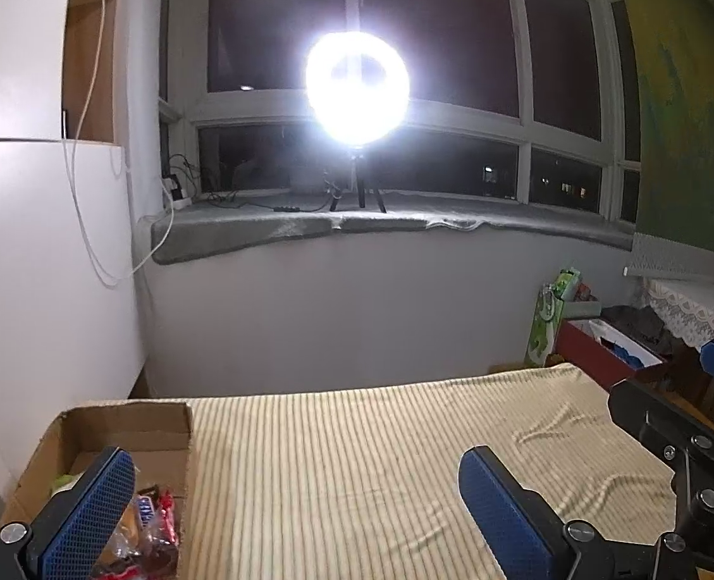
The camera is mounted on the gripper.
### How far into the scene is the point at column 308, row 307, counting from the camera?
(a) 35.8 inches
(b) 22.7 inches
a

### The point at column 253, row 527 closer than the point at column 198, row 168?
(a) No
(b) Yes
b

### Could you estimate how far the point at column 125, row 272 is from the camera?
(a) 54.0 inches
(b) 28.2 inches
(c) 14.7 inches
b

